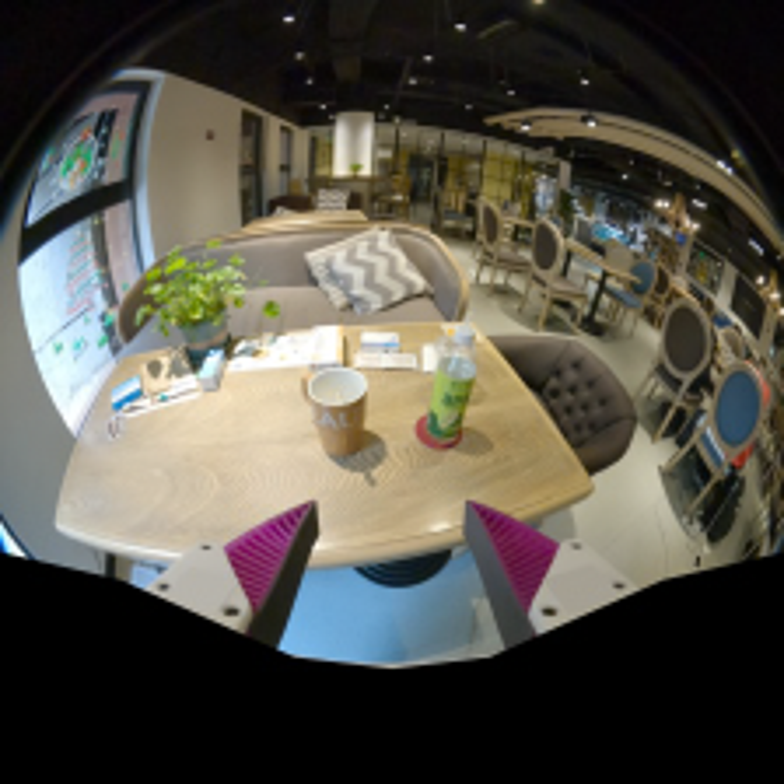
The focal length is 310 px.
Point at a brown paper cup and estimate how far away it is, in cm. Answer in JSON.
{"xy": [337, 411], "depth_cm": 42.7}
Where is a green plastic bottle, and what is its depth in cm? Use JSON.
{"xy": [453, 383], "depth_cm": 45.1}
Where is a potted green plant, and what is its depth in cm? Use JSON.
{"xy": [197, 295], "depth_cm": 56.4}
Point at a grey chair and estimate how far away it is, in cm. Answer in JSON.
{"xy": [568, 393], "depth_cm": 96.5}
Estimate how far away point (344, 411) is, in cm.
43.0
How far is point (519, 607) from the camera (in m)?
0.065
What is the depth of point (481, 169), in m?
4.916
